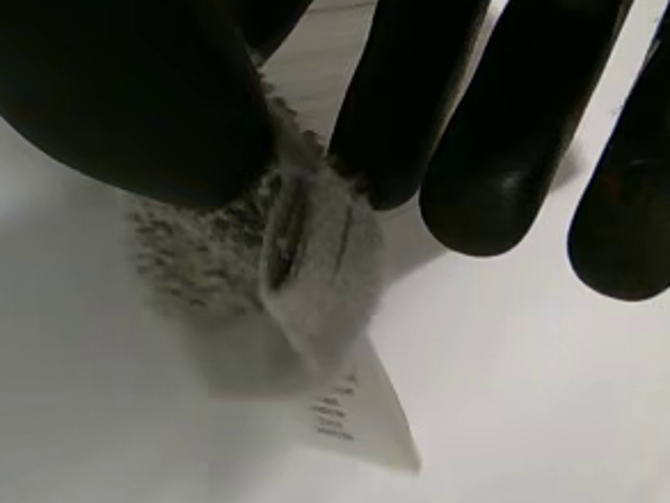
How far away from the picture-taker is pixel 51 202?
26.8 cm

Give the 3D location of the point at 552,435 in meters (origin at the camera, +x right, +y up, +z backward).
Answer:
(0.089, -0.075, -0.365)

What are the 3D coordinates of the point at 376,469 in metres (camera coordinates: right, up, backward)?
(0.014, -0.076, -0.310)

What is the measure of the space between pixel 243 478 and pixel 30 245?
0.096m

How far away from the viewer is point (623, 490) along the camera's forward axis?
38.2 cm

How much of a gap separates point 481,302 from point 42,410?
0.592 feet

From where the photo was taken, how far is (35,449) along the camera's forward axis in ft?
0.815

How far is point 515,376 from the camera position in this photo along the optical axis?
0.361m

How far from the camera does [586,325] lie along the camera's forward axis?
39.7 cm

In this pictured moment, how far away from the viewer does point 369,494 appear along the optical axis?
1.000 ft

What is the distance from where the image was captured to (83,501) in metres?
0.252

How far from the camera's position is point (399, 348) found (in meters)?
0.331

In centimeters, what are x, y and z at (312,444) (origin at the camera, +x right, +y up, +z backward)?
(-0.7, -6.3, -29.4)

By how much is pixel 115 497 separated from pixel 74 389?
1.30 inches

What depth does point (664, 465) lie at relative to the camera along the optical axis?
1.322 feet
